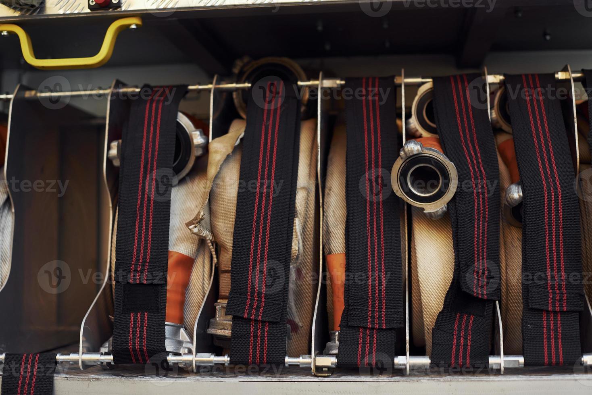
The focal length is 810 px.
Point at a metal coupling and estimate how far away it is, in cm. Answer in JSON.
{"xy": [183, 147], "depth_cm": 117.9}
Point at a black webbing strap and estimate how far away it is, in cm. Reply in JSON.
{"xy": [370, 228], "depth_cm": 107.0}
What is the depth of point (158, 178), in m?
1.118
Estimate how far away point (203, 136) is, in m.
1.182
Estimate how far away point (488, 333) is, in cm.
103.4
